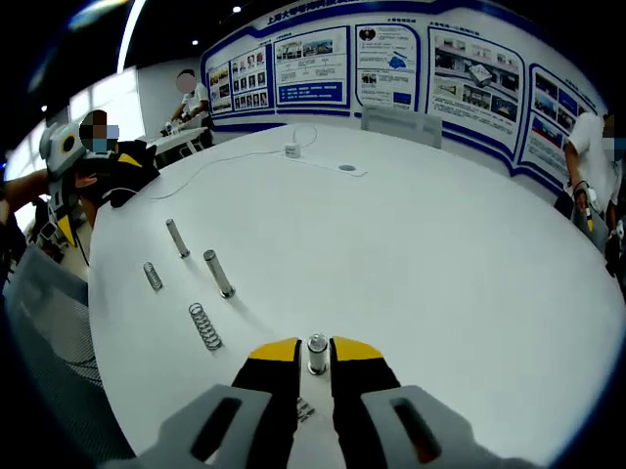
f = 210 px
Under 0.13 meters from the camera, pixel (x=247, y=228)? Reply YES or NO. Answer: NO.
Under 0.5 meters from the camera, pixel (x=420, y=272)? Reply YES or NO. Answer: YES.
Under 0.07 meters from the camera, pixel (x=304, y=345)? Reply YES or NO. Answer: NO.
